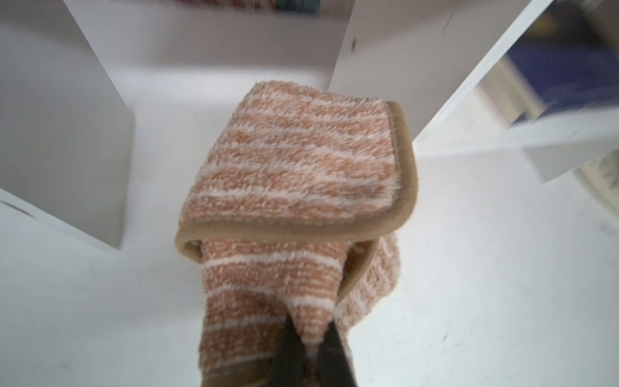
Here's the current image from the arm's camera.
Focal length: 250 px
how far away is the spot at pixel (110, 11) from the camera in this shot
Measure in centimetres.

36.8 centimetres

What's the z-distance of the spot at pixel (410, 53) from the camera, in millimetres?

169 millimetres

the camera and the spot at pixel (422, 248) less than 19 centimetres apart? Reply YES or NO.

NO

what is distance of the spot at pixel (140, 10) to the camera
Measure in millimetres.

379 millimetres

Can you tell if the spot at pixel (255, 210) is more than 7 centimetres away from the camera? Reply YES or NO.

YES

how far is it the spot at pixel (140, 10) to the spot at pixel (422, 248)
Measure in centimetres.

52.3 centimetres

